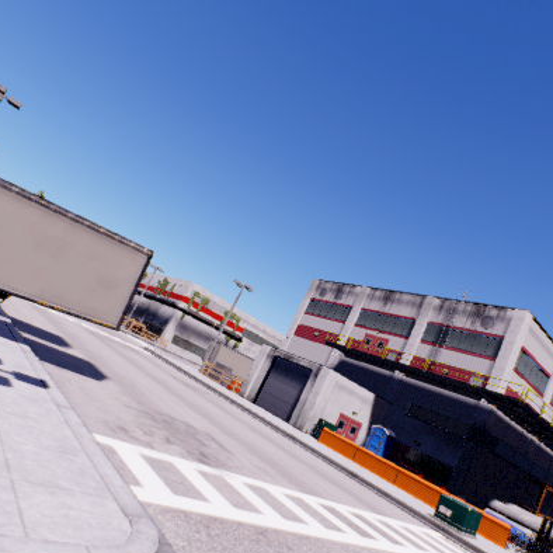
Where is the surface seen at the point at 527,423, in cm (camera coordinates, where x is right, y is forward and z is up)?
(1924, 3247, -1131)

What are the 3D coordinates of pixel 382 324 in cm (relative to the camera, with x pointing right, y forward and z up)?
(1013, 4153, -471)

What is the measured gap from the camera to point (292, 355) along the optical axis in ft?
118

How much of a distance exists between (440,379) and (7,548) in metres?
30.8

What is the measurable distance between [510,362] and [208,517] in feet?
97.5

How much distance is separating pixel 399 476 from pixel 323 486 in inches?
435

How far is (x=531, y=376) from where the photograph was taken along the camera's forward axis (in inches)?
1332

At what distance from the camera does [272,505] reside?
9819 mm

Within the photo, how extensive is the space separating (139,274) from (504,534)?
19419 millimetres

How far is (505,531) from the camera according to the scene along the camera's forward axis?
19.2m

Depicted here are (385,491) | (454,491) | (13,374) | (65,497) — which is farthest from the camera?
(454,491)

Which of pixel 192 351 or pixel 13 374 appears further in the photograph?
pixel 192 351

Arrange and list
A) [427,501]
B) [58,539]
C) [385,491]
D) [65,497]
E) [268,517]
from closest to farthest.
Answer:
[58,539] → [65,497] → [268,517] → [385,491] → [427,501]

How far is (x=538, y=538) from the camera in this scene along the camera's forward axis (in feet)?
71.5

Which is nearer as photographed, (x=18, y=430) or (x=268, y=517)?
(x=18, y=430)

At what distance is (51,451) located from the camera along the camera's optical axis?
6.40 metres

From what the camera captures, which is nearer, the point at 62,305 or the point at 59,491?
the point at 59,491

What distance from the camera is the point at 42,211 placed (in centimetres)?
1344

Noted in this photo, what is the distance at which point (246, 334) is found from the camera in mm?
78839

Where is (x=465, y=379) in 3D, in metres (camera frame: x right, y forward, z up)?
(14.41, 32.74, -7.93)

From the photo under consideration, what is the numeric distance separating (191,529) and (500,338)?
31583 millimetres

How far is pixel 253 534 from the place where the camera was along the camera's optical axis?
751 centimetres

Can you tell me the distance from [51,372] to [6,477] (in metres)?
8.89
